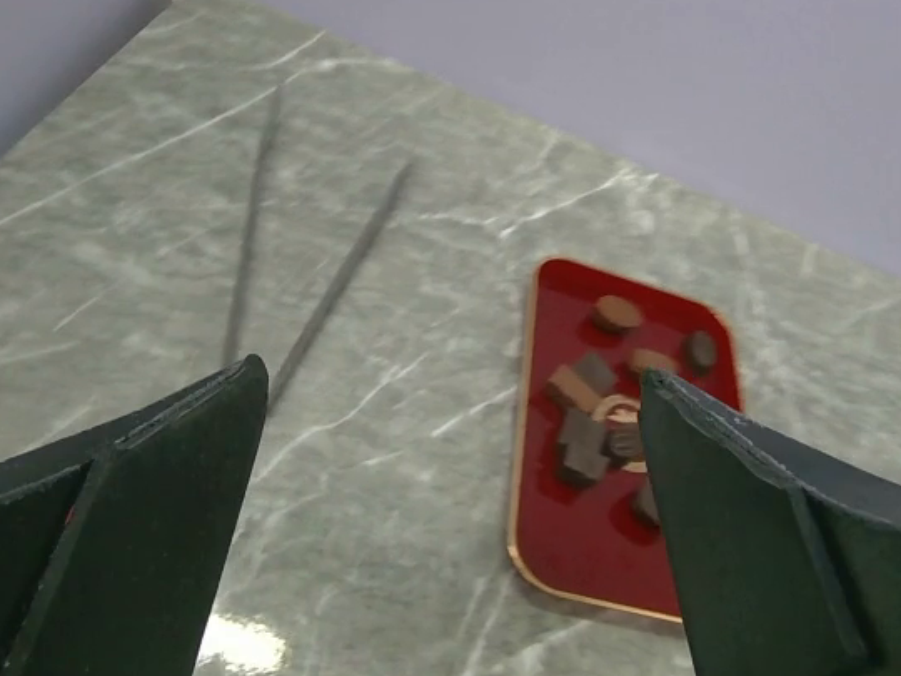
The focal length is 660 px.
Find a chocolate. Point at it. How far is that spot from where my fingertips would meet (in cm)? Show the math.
Where the fingertips would meet: at (450, 379), depth: about 14.9 cm
Chocolate: at (614, 314), depth: about 47.3 cm
Ahead = object depth - fingertip depth = 47.3 - 14.9 = 32.4 cm
Right of the fingertips: about 10.6 cm
Down from the fingertips: about -0.8 cm
Total distance = sqrt(ahead^2 + right^2 + down^2) = sqrt(32.4^2 + 10.6^2 + (-0.8)^2) = 34.1 cm
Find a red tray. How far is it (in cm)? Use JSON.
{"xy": [581, 546], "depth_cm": 37.9}
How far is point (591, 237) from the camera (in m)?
0.54
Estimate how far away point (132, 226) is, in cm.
40.7
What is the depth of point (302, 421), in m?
0.37
